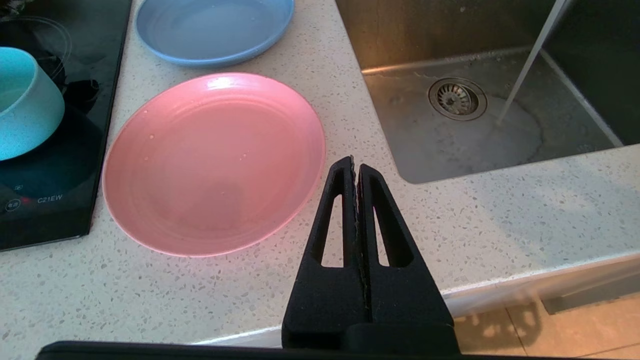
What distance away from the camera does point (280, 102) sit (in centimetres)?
33.4

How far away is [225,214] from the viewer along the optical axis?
0.290m

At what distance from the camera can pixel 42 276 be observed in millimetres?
268

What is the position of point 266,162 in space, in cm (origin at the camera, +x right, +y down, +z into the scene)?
(-5.4, -2.1, 31.4)

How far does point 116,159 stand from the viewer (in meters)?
0.296

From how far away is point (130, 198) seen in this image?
0.936 ft

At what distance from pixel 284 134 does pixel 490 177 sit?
0.205m

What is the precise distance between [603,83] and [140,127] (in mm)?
788

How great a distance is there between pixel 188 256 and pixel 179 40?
29.6 centimetres

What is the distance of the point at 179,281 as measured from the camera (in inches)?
10.39

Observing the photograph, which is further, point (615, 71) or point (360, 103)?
point (615, 71)

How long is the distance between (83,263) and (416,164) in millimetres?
499

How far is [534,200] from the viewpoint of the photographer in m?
0.306

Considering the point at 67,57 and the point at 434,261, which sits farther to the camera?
the point at 67,57

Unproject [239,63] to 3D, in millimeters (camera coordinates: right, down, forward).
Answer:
(-100, -145, 391)

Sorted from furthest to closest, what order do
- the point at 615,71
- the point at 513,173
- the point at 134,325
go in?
the point at 615,71 > the point at 513,173 > the point at 134,325

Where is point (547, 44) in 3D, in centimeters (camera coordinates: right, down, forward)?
(50.2, -31.3, 72.8)

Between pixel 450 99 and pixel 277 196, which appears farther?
pixel 450 99

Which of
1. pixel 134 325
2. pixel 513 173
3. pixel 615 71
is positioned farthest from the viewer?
pixel 615 71

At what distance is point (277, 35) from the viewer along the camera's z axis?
1.247 feet

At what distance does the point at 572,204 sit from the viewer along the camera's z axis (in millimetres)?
304

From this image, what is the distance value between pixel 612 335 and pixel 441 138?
0.690 meters

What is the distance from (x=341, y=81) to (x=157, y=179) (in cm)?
22.4
